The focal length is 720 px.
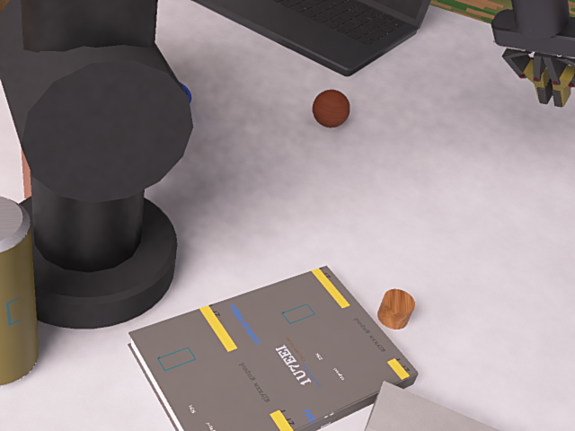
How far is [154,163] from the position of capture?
0.479 meters

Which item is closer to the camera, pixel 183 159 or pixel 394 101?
pixel 183 159

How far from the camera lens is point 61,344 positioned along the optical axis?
533 millimetres

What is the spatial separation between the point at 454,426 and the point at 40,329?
1.016ft

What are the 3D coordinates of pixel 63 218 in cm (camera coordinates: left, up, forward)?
(15.8, -0.2, 50.9)

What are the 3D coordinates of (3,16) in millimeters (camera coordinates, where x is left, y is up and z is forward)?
(190, 133, 482)

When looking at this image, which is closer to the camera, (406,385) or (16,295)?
(16,295)

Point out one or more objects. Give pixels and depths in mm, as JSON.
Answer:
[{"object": "ball", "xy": [331, 108], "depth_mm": 793}, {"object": "cylinder", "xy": [395, 309], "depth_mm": 593}]

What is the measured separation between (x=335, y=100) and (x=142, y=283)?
34.7 centimetres

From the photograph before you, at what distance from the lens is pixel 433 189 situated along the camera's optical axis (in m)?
0.769

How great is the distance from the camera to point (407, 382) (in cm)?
55.3

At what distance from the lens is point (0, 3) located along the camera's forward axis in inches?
39.29

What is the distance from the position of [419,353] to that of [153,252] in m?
0.230

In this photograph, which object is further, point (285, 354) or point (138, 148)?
point (285, 354)

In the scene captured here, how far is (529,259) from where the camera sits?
708mm

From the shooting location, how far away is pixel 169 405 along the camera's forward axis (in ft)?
1.620

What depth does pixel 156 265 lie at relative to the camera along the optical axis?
0.562 m

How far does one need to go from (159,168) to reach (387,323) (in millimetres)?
240
